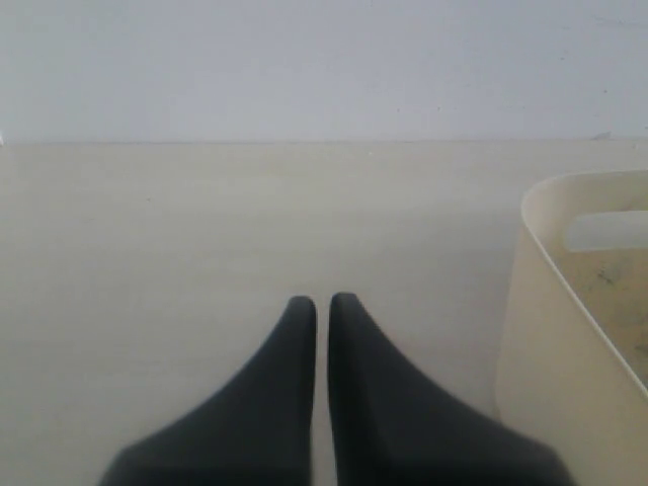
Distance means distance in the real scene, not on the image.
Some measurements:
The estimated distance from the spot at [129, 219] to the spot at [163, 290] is 134 millimetres.
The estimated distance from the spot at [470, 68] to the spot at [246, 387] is 618 millimetres.
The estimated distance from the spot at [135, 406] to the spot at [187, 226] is 215 millimetres.
